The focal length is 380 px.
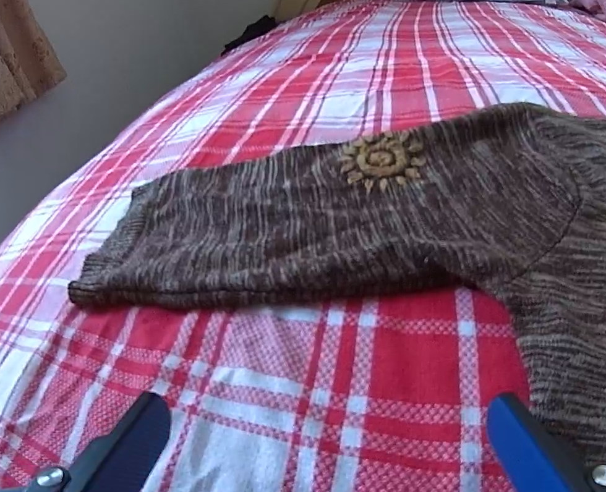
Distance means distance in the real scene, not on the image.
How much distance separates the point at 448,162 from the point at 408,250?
0.097 m

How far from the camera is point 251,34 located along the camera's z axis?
4.745 ft

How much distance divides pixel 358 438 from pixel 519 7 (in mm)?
1199

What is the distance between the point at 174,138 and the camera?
390 millimetres

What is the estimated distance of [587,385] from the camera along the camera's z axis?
9.9 cm

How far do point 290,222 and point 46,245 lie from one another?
24.0 centimetres

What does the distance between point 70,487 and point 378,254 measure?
0.142 meters

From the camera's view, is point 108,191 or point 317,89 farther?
point 317,89

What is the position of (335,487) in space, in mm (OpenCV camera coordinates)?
(10, 77, 103)

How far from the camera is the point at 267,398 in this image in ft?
0.441

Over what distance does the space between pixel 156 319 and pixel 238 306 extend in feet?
0.152

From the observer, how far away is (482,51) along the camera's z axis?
0.464 m

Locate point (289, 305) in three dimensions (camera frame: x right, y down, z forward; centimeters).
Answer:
(-0.6, 2.7, 17.0)

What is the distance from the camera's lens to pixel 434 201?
0.200 meters

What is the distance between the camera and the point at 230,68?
653 millimetres

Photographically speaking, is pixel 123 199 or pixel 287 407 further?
pixel 123 199

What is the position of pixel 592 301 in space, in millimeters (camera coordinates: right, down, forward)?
(122, 20, 124)

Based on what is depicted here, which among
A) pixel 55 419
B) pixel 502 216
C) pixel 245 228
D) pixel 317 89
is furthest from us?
pixel 317 89

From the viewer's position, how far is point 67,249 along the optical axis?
267 millimetres

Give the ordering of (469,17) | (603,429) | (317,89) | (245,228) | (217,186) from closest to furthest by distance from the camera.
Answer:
(603,429)
(245,228)
(217,186)
(317,89)
(469,17)

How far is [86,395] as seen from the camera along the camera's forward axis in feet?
0.495

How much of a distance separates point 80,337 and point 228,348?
97 mm

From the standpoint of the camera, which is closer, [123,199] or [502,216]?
[502,216]
